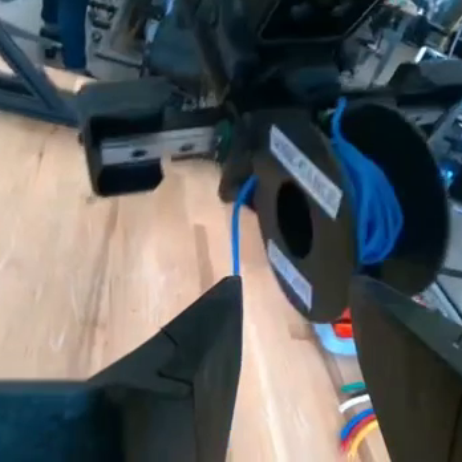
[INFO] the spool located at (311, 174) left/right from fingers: Right by 0.8 centimeters
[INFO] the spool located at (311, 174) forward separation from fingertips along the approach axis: 4.2 centimeters
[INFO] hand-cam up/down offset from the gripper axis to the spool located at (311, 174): Up by 2.0 centimeters
